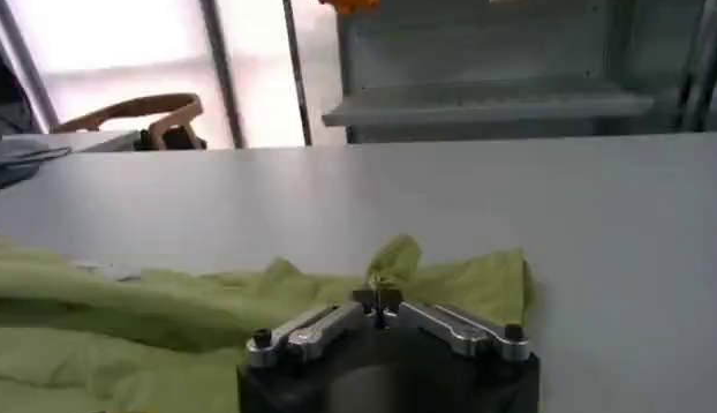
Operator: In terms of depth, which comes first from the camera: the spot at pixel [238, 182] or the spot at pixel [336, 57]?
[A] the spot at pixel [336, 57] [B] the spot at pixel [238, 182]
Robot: B
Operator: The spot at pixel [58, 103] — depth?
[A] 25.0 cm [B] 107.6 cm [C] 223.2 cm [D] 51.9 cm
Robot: C
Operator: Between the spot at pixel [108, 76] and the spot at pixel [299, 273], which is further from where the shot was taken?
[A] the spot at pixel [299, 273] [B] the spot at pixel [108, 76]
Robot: B
